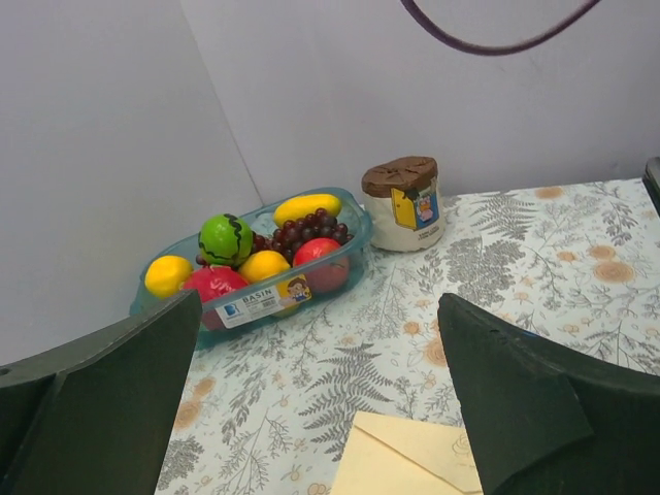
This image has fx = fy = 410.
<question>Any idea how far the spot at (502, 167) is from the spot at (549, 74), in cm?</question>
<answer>About 16.1 cm</answer>
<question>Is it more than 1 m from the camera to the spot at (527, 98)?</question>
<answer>No</answer>
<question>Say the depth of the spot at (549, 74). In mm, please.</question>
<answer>About 605 mm</answer>
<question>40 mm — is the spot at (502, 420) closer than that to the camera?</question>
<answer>No</answer>
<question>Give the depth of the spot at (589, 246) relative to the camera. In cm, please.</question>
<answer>About 51.2 cm</answer>
